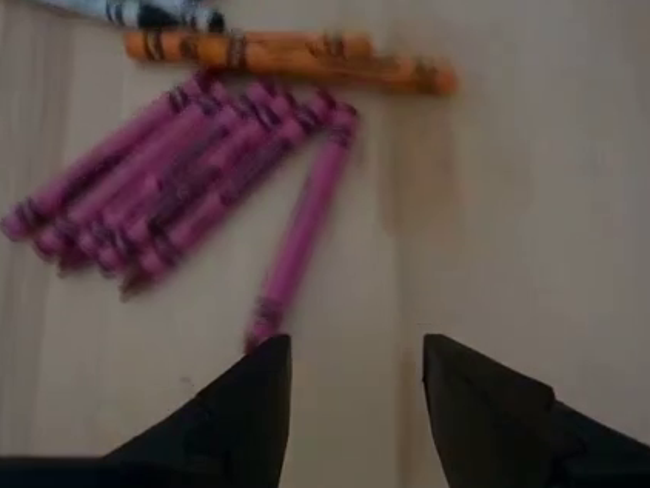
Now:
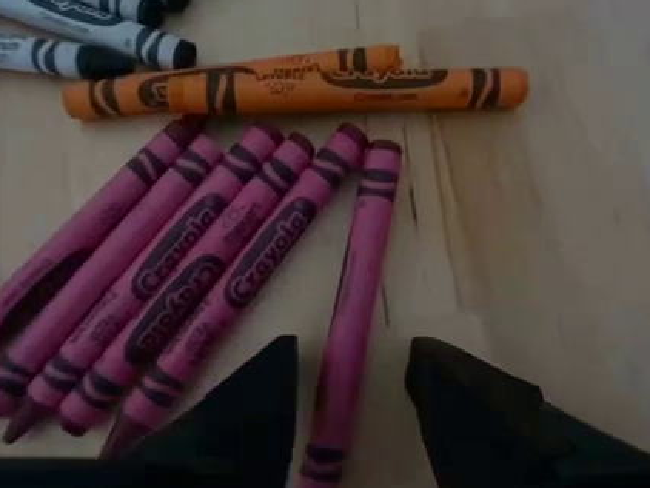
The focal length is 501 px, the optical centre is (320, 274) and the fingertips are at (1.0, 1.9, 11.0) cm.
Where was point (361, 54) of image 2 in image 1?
[339, 37]
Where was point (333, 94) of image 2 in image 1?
[316, 66]
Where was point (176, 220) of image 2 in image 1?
[193, 139]
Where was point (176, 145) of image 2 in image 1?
[200, 87]
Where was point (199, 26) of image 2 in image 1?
[229, 3]
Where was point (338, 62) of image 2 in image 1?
[321, 41]
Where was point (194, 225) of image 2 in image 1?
[206, 145]
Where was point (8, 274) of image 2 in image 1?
[71, 161]
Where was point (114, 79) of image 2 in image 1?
[163, 33]
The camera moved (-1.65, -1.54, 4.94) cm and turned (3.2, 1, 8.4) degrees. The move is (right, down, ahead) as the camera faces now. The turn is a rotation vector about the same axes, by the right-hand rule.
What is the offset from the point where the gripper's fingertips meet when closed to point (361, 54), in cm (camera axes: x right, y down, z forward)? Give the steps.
Match in image 1: (339, 37)
Lens distortion: small
With the camera's turn undone = (339, 37) rotated by (-3.2, -1, -8.4) degrees = (298, 71)
Parallax in x = 298 - 361 = -63 px
Pixels from centre = 298 - 320 = -22 px
Depth = (focal length * move right - pixels from centre * move ahead) / parallax = (501 * (-1.65) - (-22) * 4.94) / (-63) = (-826.65 - (-108.68)) / (-63) = -717.97 / (-63) = 11.4 cm
Right of the camera = (x - centre x) * depth / focal length = (361 - 320) * 11.4 / 501 = 0.9 cm
Down from the camera = (y - centre y) * depth / focal length = (54 - 274) * 11.4 / 501 = -5.0 cm
Offset = (right, down, depth) - fingertips = (0.9, -5.0, 11.4) - (1.0, 1.9, 11.0) = (-0.1, -6.9, 0.4) cm
Would the fingertips close on that exact spot? no
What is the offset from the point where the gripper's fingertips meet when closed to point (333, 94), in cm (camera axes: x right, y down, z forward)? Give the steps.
Match in image 1: (316, 66)
Lens distortion: small
With the camera's turn undone = (316, 66) rotated by (-3.2, -1, -8.4) degrees = (280, 101)
Parallax in x = 280 - 333 = -53 px
Pixels from centre = 280 - 320 = -40 px
Depth = (focal length * move right - pixels from centre * move ahead) / parallax = (501 * (-1.65) - (-40) * 4.94) / (-53) = (-826.65 - (-197.6)) / (-53) = -629.05 / (-53) = 11.9 cm
Right of the camera = (x - centre x) * depth / focal length = (333 - 320) * 11.9 / 501 = 0.3 cm
Down from the camera = (y - centre y) * depth / focal length = (94 - 274) * 11.9 / 501 = -4.3 cm
Offset = (right, down, depth) - fingertips = (0.3, -4.3, 11.9) - (1.0, 1.9, 11.0) = (-0.7, -6.2, 0.9) cm
Would the fingertips close on that exact spot? no
